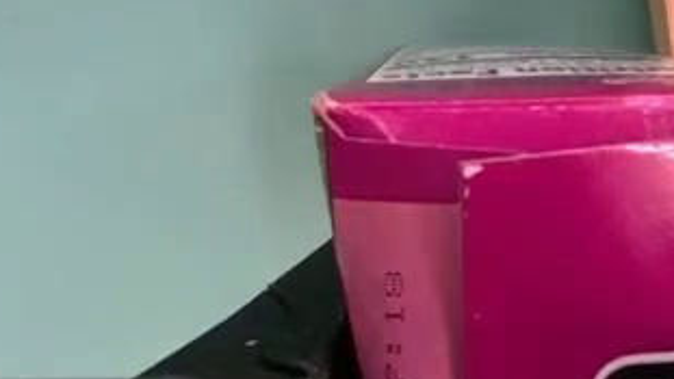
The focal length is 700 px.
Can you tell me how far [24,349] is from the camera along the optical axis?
0.895ft

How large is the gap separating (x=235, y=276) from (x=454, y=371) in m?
0.188

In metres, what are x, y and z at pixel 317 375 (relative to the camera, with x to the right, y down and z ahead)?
(-0.001, 0.016, 0.064)

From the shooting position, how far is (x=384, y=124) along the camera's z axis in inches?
2.86

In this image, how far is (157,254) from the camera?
259 millimetres

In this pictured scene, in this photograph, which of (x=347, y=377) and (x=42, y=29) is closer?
(x=347, y=377)

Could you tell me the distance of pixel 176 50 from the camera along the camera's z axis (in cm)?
24.1

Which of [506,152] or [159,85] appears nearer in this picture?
[506,152]

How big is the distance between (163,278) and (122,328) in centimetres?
2.4

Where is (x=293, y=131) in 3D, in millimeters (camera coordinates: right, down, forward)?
(-14, -20, 243)

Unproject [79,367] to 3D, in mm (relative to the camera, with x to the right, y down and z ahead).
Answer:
(-88, 61, 272)

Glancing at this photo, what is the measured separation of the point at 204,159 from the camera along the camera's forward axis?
0.249m

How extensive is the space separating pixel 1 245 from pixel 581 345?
0.238 metres

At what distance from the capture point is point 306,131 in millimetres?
243

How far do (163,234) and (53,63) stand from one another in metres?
0.067

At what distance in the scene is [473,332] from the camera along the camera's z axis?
0.075m

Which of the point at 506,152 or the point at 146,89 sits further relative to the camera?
the point at 146,89

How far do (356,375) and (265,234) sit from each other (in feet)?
0.595

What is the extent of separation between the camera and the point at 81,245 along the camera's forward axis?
0.261m

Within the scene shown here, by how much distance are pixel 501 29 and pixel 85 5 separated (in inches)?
5.33

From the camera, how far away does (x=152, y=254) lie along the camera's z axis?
259mm
